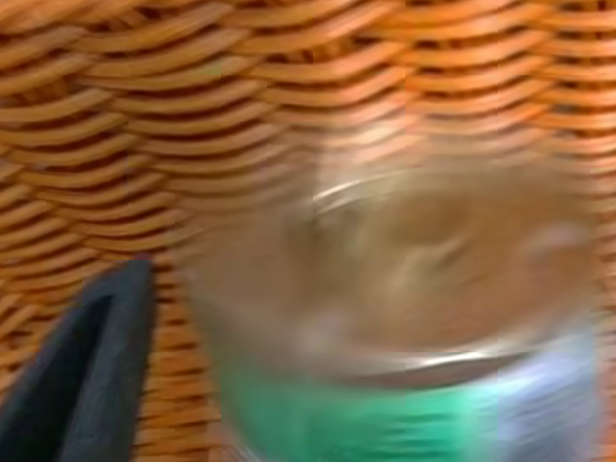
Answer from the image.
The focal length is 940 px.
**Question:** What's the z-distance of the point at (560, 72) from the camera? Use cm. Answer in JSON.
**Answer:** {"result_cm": 16.5}

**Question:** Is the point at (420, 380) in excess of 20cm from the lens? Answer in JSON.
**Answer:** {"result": false}

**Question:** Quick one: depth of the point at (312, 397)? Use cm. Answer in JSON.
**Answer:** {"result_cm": 14.8}

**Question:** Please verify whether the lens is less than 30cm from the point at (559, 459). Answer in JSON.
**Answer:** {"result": true}

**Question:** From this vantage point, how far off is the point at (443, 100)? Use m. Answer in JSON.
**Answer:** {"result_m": 0.169}

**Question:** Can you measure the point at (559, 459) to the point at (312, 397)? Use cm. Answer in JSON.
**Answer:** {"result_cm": 4.4}

